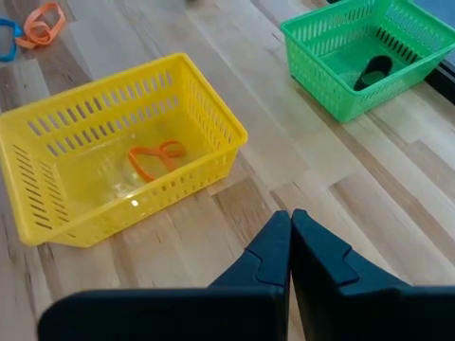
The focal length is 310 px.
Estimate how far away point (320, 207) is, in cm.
26.0
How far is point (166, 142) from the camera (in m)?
0.28
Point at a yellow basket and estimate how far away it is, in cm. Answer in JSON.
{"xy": [117, 142], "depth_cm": 27.7}
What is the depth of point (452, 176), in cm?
28.3
